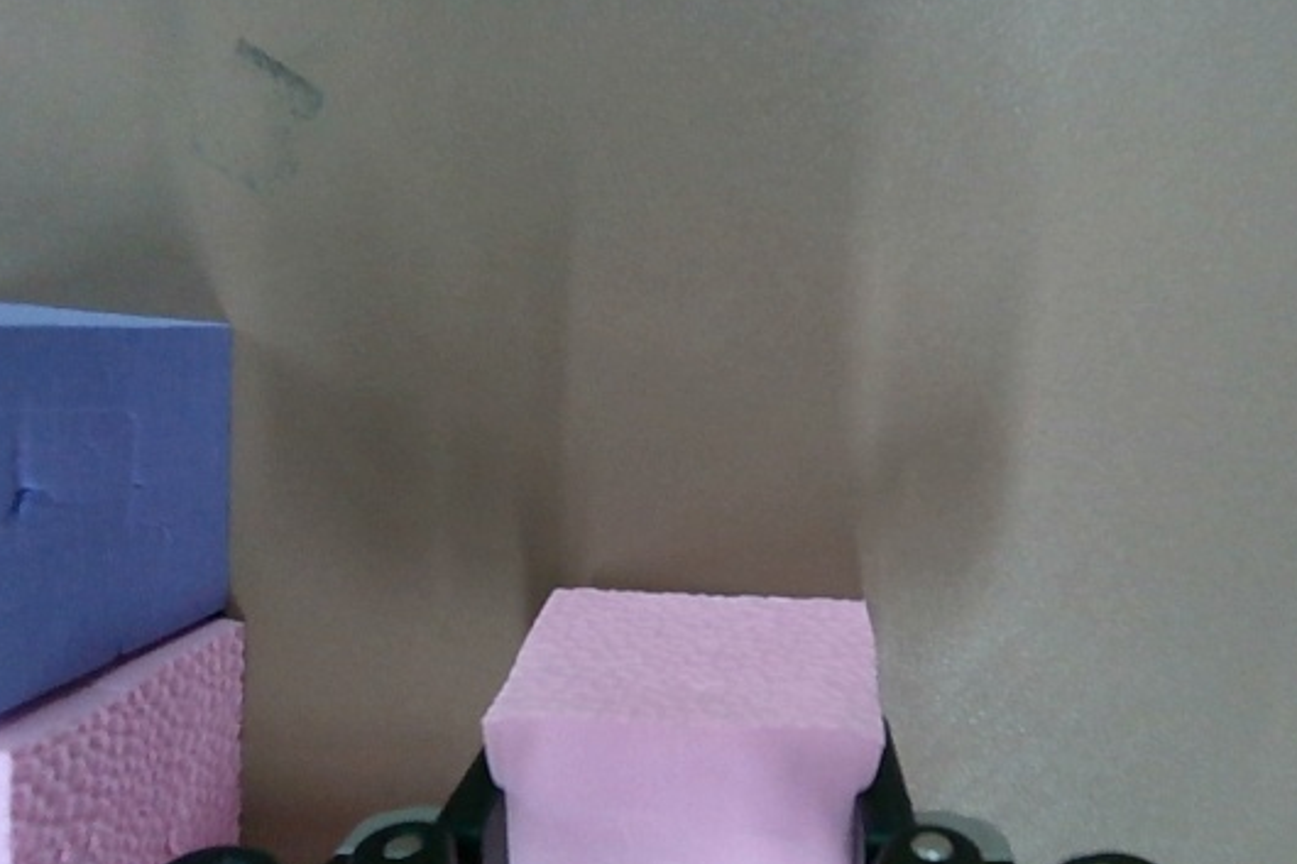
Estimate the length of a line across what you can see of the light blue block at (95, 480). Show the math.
Actual size: about 6.0 cm
Endpoints: (95, 314), (95, 669)
Apparent size = 669 - 314 = 355 px
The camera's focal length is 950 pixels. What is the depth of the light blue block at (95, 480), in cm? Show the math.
Depth = focal length * actual size / apparent size = 950 * 6.0 / 355 = 16.1 cm
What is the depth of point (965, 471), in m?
0.180
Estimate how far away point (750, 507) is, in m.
0.184
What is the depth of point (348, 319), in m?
0.186
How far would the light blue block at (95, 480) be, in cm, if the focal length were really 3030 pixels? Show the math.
Depth = focal length * actual size / apparent size = 3030 * 6.0 / 355 = 51.2 cm
